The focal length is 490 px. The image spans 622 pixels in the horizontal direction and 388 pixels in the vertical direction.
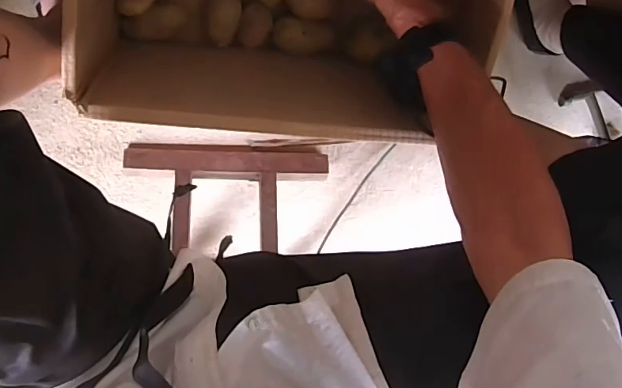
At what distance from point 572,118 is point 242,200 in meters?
0.62

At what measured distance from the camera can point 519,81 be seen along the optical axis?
77.7cm

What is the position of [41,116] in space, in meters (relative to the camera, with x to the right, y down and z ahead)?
(-0.405, -0.110, 0.646)

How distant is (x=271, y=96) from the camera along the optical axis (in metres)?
0.51

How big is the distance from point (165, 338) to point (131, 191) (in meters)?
0.44

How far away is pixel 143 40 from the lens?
1.849ft

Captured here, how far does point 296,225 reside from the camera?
835mm

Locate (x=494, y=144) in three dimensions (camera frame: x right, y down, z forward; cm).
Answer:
(14.3, -3.4, 35.6)

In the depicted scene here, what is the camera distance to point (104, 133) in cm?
67.3

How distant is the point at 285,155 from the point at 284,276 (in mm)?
325

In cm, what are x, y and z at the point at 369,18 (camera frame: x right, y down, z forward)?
(7.9, -21.9, 58.4)

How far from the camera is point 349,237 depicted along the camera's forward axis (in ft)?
2.58

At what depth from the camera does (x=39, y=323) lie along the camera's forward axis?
0.906 feet

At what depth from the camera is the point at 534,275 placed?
0.954 ft

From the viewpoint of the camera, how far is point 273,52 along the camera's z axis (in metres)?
0.61
